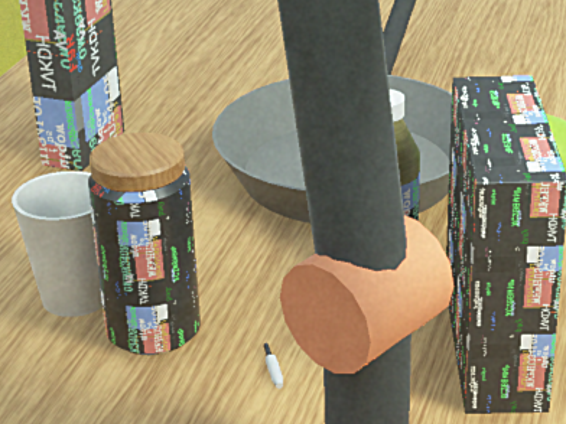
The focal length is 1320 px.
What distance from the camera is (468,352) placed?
858 millimetres

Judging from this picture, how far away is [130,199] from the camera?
2.907 ft

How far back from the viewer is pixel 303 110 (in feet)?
2.207

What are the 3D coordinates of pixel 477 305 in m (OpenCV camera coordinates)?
(0.124, 0.060, 0.839)

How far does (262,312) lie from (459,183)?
0.197m

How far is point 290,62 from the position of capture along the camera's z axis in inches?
26.27

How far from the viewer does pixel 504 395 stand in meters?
0.875

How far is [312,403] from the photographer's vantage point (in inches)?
35.46

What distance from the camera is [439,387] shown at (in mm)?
911

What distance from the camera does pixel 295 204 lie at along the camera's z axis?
1091 mm

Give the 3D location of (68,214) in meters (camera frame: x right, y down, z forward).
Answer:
(-0.164, 0.002, 1.020)

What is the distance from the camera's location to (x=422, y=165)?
3.891 feet

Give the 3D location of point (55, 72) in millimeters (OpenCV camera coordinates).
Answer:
(-198, -122, 1159)

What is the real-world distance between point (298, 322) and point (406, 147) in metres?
0.281

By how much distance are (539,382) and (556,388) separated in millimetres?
41
